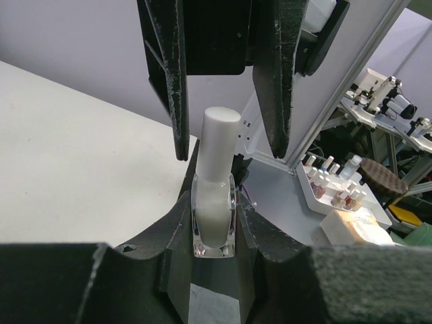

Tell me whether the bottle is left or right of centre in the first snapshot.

right

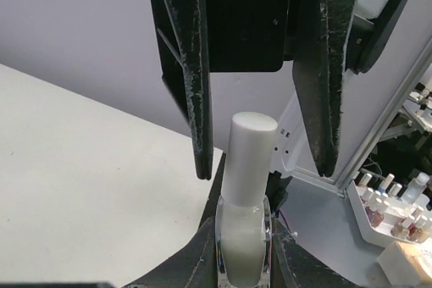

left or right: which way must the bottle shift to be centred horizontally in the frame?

left

